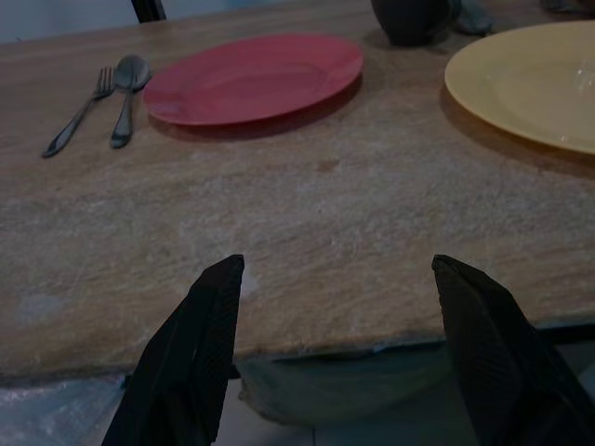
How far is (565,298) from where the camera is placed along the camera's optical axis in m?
0.153

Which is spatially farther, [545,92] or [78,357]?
[545,92]

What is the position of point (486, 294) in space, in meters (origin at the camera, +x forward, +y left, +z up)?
(0.083, -0.041, -0.017)

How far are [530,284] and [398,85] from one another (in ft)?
0.726

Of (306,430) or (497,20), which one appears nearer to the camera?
(497,20)

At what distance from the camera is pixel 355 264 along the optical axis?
183mm

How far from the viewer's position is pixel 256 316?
0.169m

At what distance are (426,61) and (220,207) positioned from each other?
25.7cm

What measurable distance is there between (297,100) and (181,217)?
0.153 meters

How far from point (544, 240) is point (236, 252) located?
149 mm

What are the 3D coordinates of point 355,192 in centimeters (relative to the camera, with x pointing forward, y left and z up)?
(22.6, -3.3, 1.4)

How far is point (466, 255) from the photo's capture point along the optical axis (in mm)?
178

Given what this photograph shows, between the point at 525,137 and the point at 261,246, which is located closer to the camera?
the point at 261,246

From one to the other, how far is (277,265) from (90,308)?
94 millimetres

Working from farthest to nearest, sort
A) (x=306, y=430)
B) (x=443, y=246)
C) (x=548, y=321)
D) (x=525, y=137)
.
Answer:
(x=306, y=430)
(x=525, y=137)
(x=443, y=246)
(x=548, y=321)

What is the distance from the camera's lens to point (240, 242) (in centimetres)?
20.6

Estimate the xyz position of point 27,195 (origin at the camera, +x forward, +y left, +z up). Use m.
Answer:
(0.277, 0.198, 0.015)

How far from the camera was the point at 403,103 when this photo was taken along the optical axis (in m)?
0.305

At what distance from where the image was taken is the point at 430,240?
0.189 meters

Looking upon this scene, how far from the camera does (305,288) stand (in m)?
0.177

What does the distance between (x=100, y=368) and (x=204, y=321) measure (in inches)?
4.56

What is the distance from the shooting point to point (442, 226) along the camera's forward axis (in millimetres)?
195

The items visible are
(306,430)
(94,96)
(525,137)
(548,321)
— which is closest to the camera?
(548,321)
